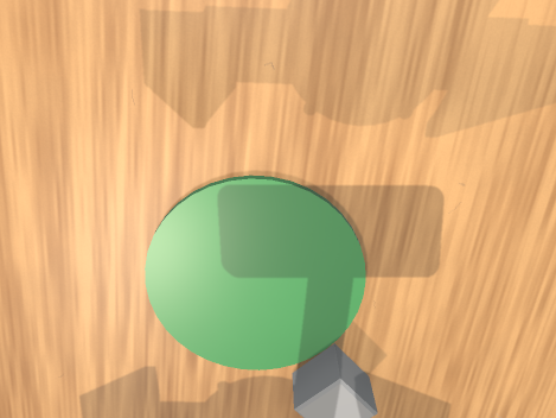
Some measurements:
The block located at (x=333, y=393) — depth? 23.9cm
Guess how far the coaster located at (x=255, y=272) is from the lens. 24.0cm
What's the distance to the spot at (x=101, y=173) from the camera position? 22.5cm
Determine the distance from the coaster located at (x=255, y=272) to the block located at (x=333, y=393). 6.3cm
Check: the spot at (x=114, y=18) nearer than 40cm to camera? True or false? True
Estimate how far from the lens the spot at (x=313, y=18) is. 20.2cm
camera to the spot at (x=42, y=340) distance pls 25.9cm
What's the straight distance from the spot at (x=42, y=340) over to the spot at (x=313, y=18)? 19.2cm
